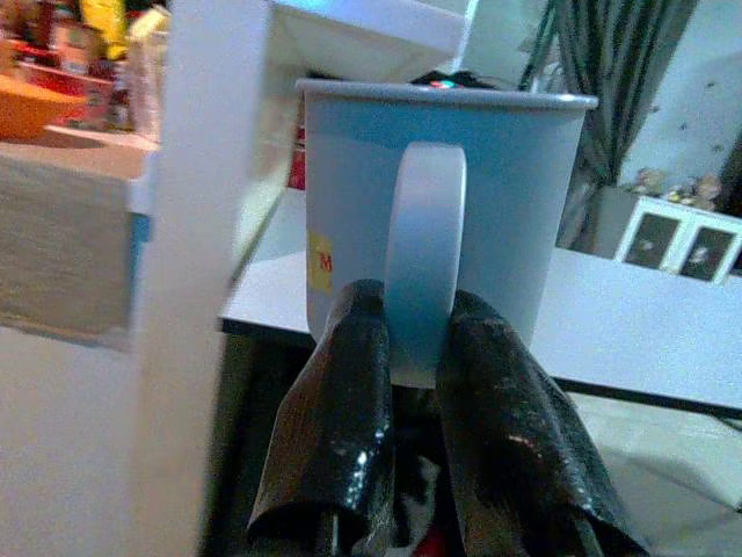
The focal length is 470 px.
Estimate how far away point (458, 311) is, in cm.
8.5
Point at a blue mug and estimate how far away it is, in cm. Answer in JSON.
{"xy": [441, 221], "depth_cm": 8.2}
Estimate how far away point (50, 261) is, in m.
0.500
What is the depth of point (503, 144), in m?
0.100
